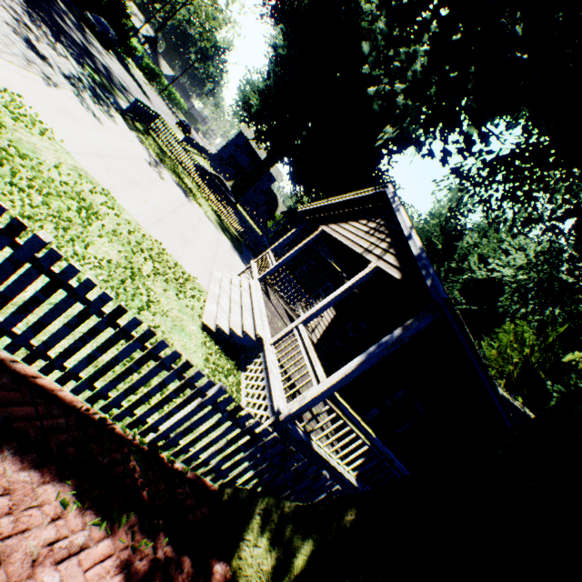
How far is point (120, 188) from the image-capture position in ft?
28.9

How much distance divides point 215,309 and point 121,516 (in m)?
5.88

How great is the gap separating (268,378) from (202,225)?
429 inches

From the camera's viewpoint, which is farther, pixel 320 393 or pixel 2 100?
pixel 2 100

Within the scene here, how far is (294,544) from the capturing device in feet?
11.5

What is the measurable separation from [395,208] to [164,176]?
480 inches

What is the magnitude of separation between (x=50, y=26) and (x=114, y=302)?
62.1 feet

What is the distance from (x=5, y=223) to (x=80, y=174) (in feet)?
11.6

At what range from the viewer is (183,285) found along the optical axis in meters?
8.18

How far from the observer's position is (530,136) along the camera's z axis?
10.4 meters

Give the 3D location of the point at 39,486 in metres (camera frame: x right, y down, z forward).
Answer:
(-2.26, 1.76, 2.62)

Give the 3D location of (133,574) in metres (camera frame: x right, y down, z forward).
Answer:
(-1.51, 2.72, 2.79)

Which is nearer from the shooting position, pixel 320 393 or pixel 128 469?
pixel 128 469

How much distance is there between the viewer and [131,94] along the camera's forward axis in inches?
952

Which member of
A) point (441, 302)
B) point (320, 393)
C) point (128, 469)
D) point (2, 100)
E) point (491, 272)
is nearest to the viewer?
point (128, 469)

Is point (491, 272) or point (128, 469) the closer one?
point (128, 469)

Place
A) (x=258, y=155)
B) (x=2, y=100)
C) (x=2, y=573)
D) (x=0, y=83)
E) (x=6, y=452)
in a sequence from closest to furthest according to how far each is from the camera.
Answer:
(x=2, y=573)
(x=6, y=452)
(x=2, y=100)
(x=0, y=83)
(x=258, y=155)

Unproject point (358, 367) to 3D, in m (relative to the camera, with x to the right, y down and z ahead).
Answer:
(1.22, 1.39, 5.25)

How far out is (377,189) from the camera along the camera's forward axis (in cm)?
969

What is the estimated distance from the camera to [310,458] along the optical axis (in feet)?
19.9

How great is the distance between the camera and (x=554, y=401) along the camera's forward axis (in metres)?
14.8

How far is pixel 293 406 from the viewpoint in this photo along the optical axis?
547 cm

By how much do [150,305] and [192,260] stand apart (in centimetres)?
448
